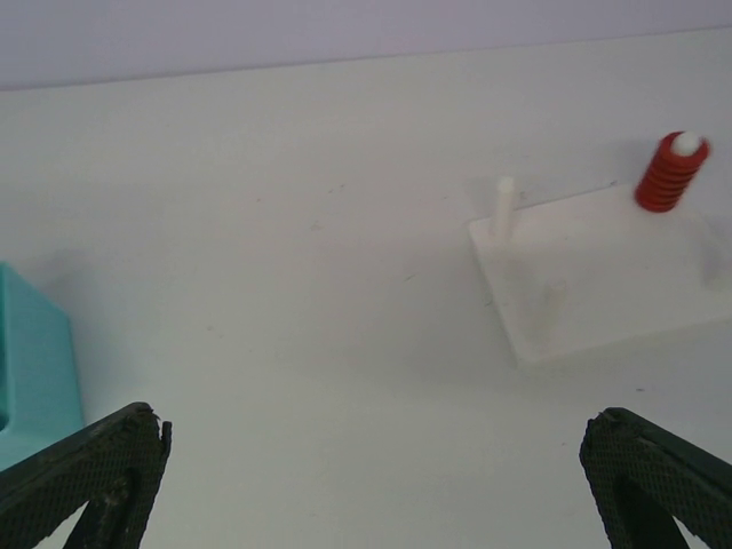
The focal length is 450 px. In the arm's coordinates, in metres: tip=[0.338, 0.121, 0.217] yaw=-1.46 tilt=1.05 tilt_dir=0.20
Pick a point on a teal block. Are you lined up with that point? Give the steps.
Teal block: at (39, 386)
Spot straight below the gripper: (428, 519)
Error right in the image ≈ -0.258 m
Error up in the image ≈ 0.082 m
Image right, in the arm's axes = (cos(yaw), sin(yaw)) = (cos(-1.46), sin(-1.46)) = (0.111, -0.994)
Image up, in the arm's axes = (-sin(yaw), cos(yaw)) = (0.994, 0.111)
Move = error right × image right + error up × image up = -0.258 × (0.111, -0.994) + 0.082 × (0.994, 0.111) = (0.053, 0.266) m
New position = tip + move = (0.338, 0.121) + (0.053, 0.266) = (0.391, 0.387) m
Length of the move = √(0.053² + 0.266²) = 0.271 m
Lined up (within 0.02 m)? 0.271 ≥ 0.02, so no
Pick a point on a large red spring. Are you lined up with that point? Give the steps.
Large red spring: at (682, 151)
Spot straight below the gripper: (428, 519)
Error right in the image ≈ 0.186 m
Error up in the image ≈ 0.200 m
Image right, in the arm's axes = (cos(yaw), sin(yaw)) = (cos(-1.46), sin(-1.46)) = (0.111, -0.994)
Image up, in the arm's axes = (-sin(yaw), cos(yaw)) = (0.994, 0.111)
Move = error right × image right + error up × image up = 0.186 × (0.111, -0.994) + 0.200 × (0.994, 0.111) = (0.219, -0.163) m
New position = tip + move = (0.338, 0.121) + (0.219, -0.163) = (0.557, -0.042) m
Length of the move = √(0.219² + (-0.163)²) = 0.273 m
Lined up (within 0.02 m)? 0.273 ≥ 0.02, so no
